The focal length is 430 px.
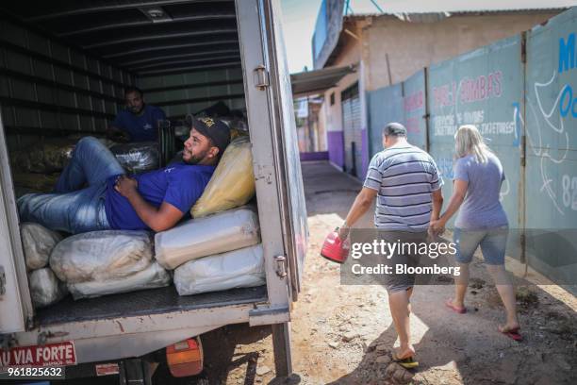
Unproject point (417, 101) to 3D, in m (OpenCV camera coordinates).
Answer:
(2.28, -1.61, 7.65)

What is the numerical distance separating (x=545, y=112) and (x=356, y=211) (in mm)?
2307

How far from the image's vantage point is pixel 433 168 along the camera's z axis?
3301 millimetres

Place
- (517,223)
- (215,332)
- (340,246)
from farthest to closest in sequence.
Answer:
1. (517,223)
2. (215,332)
3. (340,246)

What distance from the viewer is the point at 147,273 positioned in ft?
8.70

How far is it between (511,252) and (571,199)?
136cm

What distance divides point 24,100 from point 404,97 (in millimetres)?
6464

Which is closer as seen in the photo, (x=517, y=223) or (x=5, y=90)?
(x=5, y=90)

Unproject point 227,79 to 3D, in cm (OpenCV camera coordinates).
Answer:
(-90, -166, 637)

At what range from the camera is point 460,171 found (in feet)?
11.5

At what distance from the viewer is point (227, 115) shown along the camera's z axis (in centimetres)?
519

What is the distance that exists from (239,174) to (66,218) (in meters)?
1.22

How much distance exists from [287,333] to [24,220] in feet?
6.21

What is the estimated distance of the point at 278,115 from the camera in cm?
244

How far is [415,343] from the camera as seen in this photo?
3471 mm

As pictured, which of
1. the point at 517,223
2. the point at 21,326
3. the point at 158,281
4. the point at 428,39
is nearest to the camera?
the point at 21,326

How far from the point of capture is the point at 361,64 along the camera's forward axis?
35.0ft

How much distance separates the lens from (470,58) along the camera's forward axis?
5.57m

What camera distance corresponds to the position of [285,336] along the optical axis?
2.51 meters

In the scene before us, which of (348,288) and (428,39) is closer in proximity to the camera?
(348,288)

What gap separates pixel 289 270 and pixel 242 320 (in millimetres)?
377

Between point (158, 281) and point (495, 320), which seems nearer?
point (158, 281)

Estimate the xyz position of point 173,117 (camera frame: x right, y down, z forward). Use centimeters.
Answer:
(-171, -112, 645)
